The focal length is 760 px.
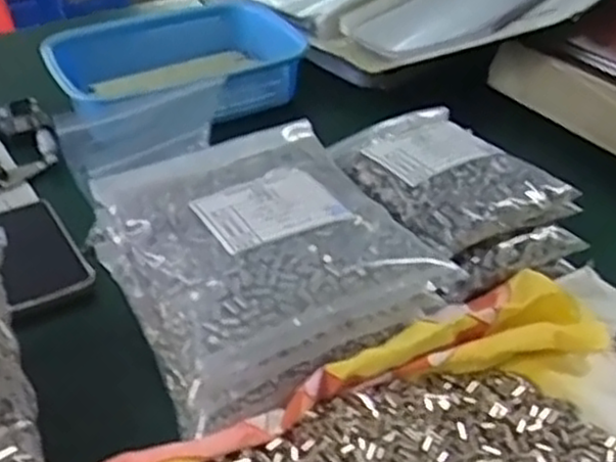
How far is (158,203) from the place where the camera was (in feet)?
1.833

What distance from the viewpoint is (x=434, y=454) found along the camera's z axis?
0.479m

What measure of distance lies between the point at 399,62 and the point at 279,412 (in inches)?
20.64

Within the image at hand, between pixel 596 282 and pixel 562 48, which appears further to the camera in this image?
pixel 562 48

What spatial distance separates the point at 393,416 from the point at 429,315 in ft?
0.250

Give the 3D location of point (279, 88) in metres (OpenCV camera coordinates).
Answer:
(-0.034, -0.172, 0.904)

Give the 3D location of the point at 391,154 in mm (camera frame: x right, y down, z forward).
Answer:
(68, -62, 611)

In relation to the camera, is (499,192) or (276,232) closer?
(276,232)

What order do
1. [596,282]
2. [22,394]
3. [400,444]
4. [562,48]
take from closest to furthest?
[22,394] → [400,444] → [596,282] → [562,48]

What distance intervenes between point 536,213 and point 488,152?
67 millimetres

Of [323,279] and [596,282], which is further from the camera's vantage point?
[596,282]

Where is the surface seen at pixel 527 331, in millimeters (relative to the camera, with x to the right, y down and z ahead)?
(158, 72, 546)

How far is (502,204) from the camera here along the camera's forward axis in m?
0.566

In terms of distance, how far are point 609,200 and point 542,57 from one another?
171mm

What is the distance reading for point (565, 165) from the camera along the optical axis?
2.786 feet

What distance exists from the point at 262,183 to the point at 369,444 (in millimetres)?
200

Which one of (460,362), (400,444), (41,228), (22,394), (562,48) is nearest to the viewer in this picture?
(22,394)

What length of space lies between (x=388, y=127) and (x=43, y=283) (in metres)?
0.324

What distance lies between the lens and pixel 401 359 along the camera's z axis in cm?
52.6

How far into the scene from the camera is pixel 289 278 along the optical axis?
489 mm

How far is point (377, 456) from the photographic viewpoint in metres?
0.479

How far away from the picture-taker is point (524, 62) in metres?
0.815

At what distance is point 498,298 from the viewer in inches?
22.46
